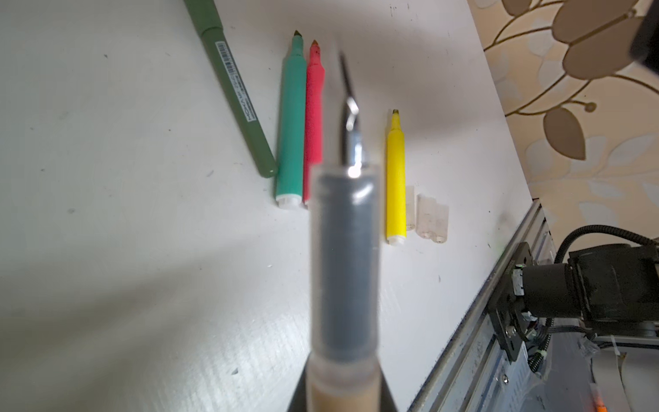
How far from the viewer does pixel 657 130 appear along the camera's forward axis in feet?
1.539

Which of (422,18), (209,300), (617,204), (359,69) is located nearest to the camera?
(209,300)

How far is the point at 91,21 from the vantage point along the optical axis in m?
0.128

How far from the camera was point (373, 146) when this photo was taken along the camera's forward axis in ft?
0.807

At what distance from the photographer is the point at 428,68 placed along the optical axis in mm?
357

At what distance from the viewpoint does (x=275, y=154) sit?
0.582 ft

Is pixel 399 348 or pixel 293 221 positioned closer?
pixel 293 221

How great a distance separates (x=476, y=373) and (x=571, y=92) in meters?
0.543

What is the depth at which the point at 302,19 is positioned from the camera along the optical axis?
22.0cm

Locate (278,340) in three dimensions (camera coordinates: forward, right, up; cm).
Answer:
(15.5, -2.7, -6.6)

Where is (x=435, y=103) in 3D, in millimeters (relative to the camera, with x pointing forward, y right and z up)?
(350, 132, 118)

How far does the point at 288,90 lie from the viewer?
18.5 cm

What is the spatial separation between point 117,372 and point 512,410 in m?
0.369

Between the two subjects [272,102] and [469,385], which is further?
[469,385]

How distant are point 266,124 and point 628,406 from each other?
82.1 centimetres

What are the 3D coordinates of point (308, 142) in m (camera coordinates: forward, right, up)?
(0.187, -0.013, 0.038)

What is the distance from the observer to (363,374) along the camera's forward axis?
0.076 metres

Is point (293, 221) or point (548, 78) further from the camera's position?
point (548, 78)

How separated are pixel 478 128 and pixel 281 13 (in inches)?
13.70

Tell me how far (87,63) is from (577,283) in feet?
1.508

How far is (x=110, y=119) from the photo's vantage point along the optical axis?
0.413 feet

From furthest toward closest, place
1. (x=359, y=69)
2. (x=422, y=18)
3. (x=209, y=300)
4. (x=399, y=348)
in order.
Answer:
(x=422, y=18) → (x=359, y=69) → (x=399, y=348) → (x=209, y=300)

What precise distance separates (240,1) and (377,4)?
0.596 ft
